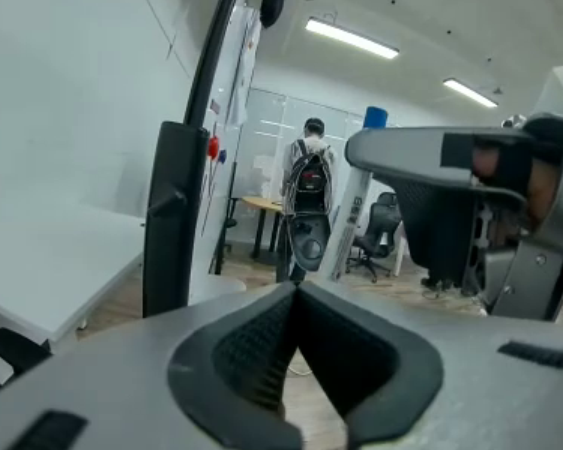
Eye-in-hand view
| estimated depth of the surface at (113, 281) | 0.60 m. |
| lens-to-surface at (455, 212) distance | 0.13 m. |
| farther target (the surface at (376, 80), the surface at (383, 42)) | The surface at (376, 80). |
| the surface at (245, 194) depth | 3.48 m. |
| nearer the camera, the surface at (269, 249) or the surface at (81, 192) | The surface at (81, 192). |
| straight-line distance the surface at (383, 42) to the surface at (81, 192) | 3.38 m. |
